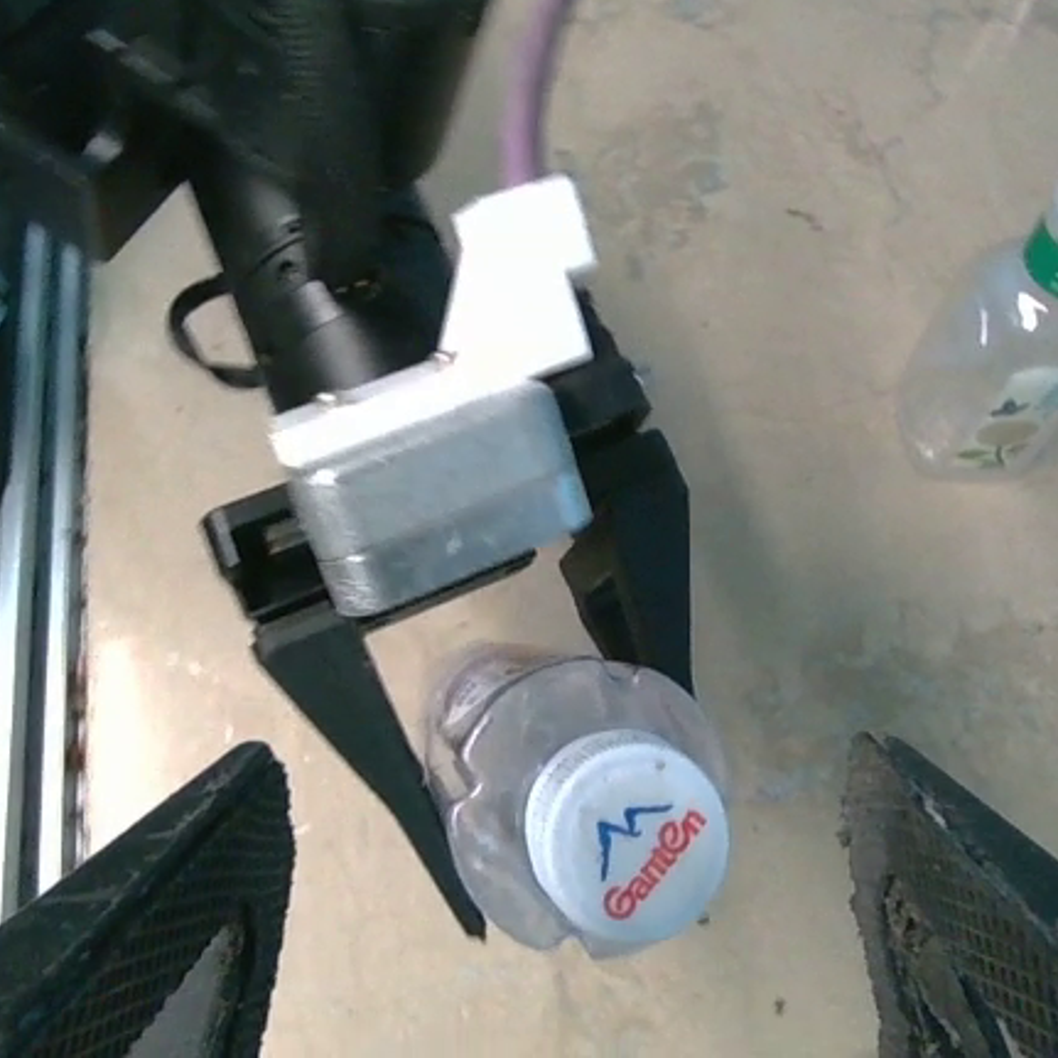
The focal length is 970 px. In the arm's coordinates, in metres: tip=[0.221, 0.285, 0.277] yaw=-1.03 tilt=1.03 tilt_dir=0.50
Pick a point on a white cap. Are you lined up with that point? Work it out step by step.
White cap: pixel (627, 818)
Spot straight below the gripper: (540, 882)
Offset right in the image ≈ 0.014 m
Offset up in the image ≈ 0.009 m
Image right, in the arm's axes = (cos(yaw), sin(yaw)) = (cos(-1.03), sin(-1.03)) = (0.515, -0.857)
Image up, in the arm's axes = (-sin(yaw), cos(yaw)) = (0.857, 0.515)
Move = offset right · image right + offset up · image up = 0.014 · (0.515, -0.857) + 0.009 · (0.857, 0.515) = (0.015, -0.007) m
New position = tip + move = (0.221, 0.285) + (0.015, -0.007) = (0.236, 0.278) m
Distance to move = √(0.015² + (-0.007)²) = 0.017 m
Lined up (within 0.02 m)? 0.017 < 0.02, so yes
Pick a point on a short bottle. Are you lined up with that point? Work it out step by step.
Short bottle: pixel (1019, 352)
Spot straight below the gripper: (540, 882)
Offset right in the image ≈ 0.184 m
Offset up in the image ≈ 0.202 m
Image right, in the arm's axes = (cos(yaw), sin(yaw)) = (cos(-1.03), sin(-1.03)) = (0.515, -0.857)
Image up, in the arm's axes = (-sin(yaw), cos(yaw)) = (0.857, 0.515)
Move = offset right · image right + offset up · image up = 0.184 · (0.515, -0.857) + 0.202 · (0.857, 0.515) = (0.268, -0.054) m
New position = tip + move = (0.221, 0.285) + (0.268, -0.054) = (0.489, 0.231) m
Distance to move = √(0.268² + (-0.054)²) = 0.273 m
Lined up (within 0.02 m)? 0.273 ≥ 0.02, so no
